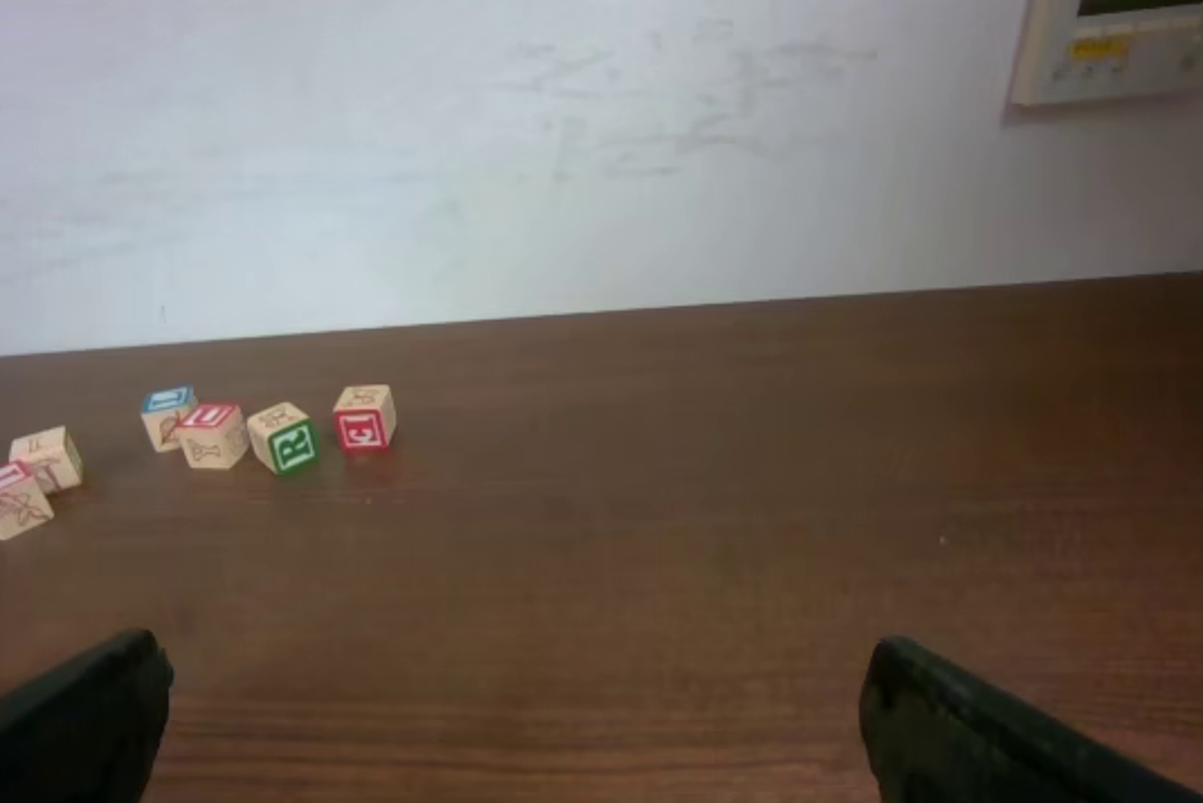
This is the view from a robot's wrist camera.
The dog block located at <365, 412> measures 38 millimeters across.
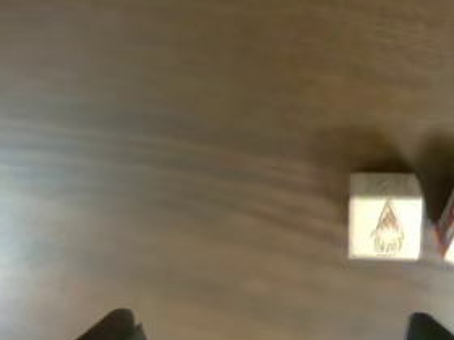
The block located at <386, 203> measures 32 millimeters across.
